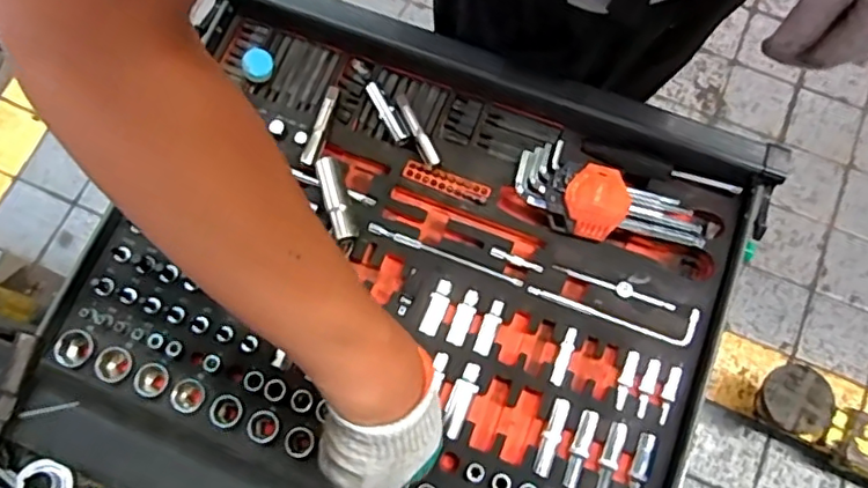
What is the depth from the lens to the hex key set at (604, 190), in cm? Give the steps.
Edge pixels: (521, 153), (702, 248)
True size parallel to the image plane ≈ 18.7 cm
Size in the image = √((702 - 521)² + (248 - 153)²) = 204 px
Focal length ≈ 660 px
Depth = focal length × true size / size in the image = 660 × 18.7 / 204 = 60.5 cm
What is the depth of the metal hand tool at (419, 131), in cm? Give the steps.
Edge pixels: (397, 95), (435, 166)
True size parallel to the image plane ≈ 7.7 cm
Size in the image = √((435 - 397)² + (166 - 95)²) = 81 px
Depth = focal length × true size / size in the image = 660 × 7.7 / 81 = 62.7 cm
